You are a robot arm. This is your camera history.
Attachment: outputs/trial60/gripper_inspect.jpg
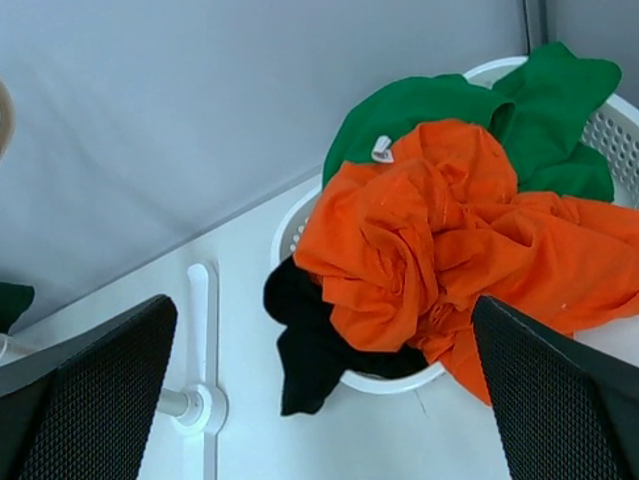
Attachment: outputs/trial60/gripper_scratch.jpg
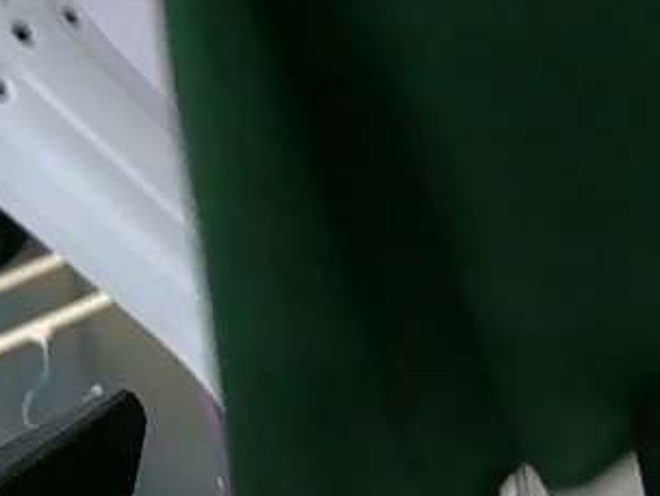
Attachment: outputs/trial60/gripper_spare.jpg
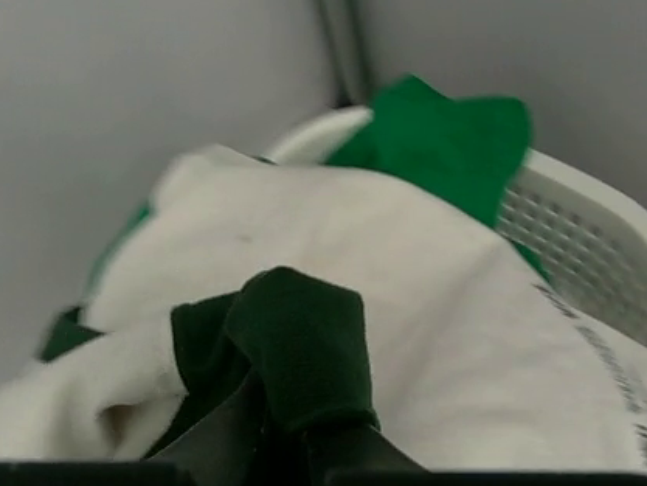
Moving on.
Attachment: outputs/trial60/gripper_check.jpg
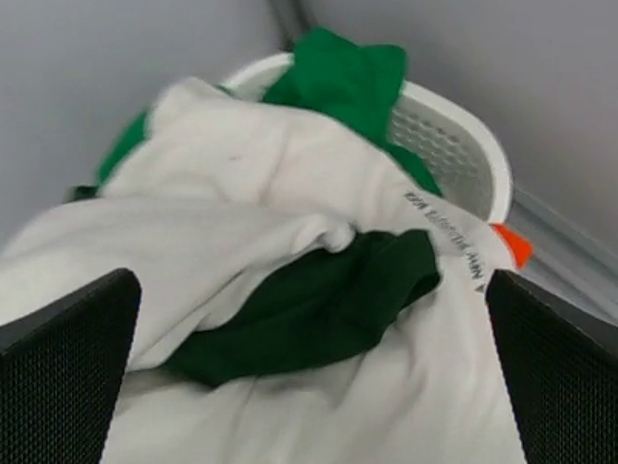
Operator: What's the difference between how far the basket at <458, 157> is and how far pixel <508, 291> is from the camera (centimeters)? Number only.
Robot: 29.8
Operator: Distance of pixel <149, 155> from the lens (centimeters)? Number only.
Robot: 40.5
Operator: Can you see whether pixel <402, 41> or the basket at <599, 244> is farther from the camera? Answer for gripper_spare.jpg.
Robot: pixel <402, 41>
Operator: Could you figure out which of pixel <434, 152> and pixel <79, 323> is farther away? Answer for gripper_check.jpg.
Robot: pixel <434, 152>
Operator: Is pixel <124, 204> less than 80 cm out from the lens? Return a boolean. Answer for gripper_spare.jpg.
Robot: True
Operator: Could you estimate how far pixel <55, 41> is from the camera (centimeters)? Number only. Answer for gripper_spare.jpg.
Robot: 32.3
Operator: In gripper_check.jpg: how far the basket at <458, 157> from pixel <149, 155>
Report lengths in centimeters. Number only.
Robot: 22.0
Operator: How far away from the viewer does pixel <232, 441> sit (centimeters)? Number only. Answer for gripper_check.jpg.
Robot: 29.6
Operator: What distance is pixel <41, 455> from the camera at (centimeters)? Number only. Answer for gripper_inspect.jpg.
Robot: 8.2
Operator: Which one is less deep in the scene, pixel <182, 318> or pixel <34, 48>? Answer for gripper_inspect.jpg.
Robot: pixel <34, 48>
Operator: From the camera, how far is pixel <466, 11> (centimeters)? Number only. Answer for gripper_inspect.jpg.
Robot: 58.3
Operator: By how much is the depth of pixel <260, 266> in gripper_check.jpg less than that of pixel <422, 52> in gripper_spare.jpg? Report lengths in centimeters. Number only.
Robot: 10.2
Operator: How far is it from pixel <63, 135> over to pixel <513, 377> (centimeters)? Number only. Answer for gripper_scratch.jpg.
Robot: 16.5
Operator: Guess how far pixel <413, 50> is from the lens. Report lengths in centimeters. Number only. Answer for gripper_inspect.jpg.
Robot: 60.6
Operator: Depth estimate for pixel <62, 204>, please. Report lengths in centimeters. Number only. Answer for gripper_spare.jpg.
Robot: 38.4
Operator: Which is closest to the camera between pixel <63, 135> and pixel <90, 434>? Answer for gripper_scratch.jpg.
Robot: pixel <90, 434>
